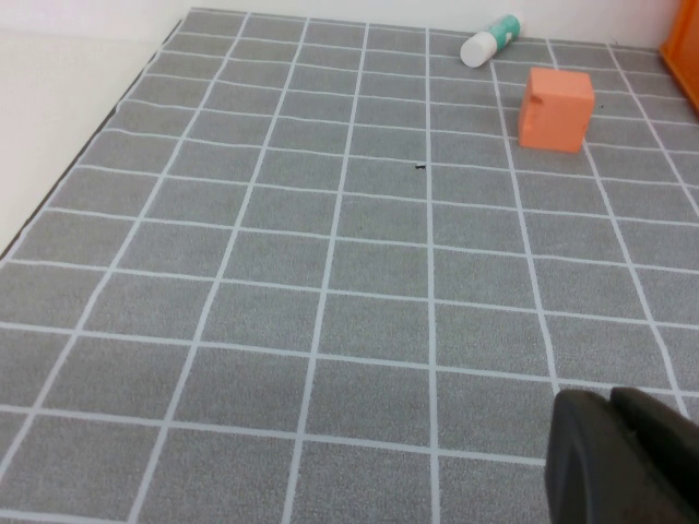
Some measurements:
Is the orange cube seen at (557, 109) too wide for gripper fingers that max out at 3 centimeters?
(A) Yes (B) No
(A)
To be centred horizontally in the shot, must the orange cube seen at (557, 109) move to the right or to the left?
(A) right (B) left
(B)
With respect to the orange cube seen at (557, 109), what is the relative position of the glue stick seen at (482, 46) along the camera's left/right, up/down and forward/back axes?
(A) right: 2.5 centimeters, then up: 7.2 centimeters, then forward: 10.1 centimeters (B) left: 2.5 centimeters, then up: 7.2 centimeters, then forward: 10.1 centimeters (C) left: 2.5 centimeters, then down: 7.2 centimeters, then forward: 10.1 centimeters (D) right: 2.5 centimeters, then down: 7.2 centimeters, then forward: 10.1 centimeters
(B)
